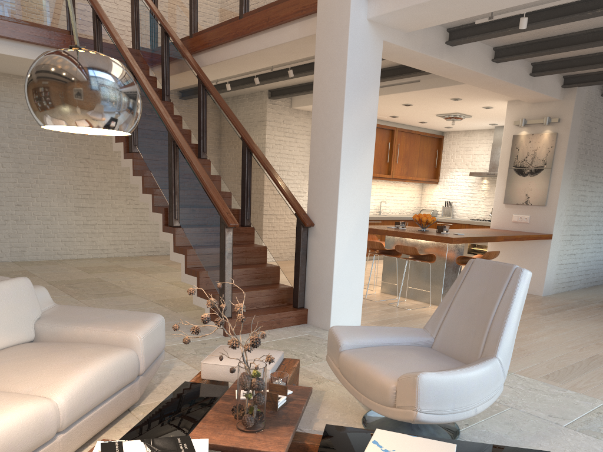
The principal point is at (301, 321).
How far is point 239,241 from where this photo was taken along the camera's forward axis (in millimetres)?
5829

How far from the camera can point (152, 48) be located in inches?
282

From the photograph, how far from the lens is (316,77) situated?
486cm

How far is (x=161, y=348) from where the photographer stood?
3356 millimetres

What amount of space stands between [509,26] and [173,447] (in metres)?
5.05

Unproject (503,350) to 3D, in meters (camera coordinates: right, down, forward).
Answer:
(1.12, 0.16, 2.84)

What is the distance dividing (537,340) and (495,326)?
2646mm

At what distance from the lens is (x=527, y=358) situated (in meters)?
4.57

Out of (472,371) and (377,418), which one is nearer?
(472,371)

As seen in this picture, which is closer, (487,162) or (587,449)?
(587,449)

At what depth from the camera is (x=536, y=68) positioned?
6.43 m

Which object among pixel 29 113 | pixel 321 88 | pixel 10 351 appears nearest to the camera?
pixel 10 351

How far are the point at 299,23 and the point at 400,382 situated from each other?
432 cm

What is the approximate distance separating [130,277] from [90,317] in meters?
4.46

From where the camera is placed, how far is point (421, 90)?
7.26 meters

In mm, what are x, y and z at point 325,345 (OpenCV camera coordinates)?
(223, 215, 4681)

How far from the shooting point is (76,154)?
8.67m

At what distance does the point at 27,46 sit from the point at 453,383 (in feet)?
23.6

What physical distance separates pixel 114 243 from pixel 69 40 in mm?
3447

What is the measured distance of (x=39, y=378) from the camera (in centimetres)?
246

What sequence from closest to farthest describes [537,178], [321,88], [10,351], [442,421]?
[442,421] → [10,351] → [321,88] → [537,178]

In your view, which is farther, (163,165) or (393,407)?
(163,165)

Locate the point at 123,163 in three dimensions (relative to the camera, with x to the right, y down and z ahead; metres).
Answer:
(-2.10, -1.88, 6.08)
